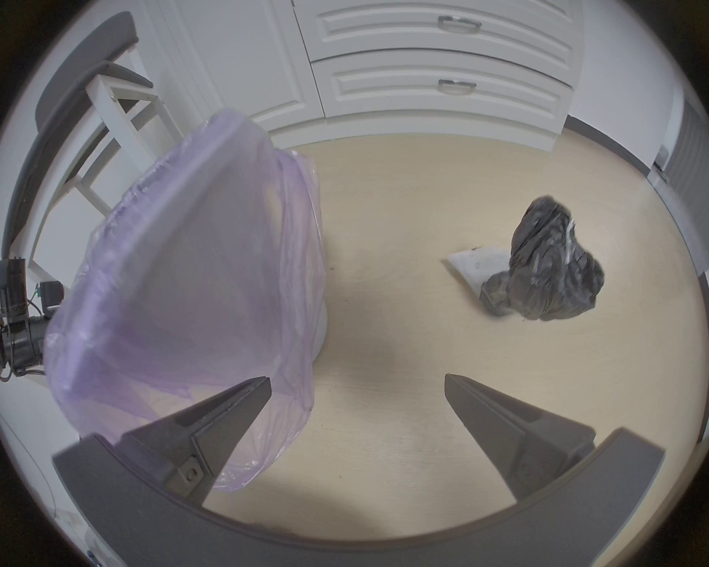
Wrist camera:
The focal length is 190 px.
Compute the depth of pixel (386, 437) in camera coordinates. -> 7.5 in
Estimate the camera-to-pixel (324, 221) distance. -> 14.7 in
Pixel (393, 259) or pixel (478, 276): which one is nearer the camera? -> pixel (478, 276)
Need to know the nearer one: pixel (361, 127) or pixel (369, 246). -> pixel (369, 246)
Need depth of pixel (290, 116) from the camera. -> 19.2 in
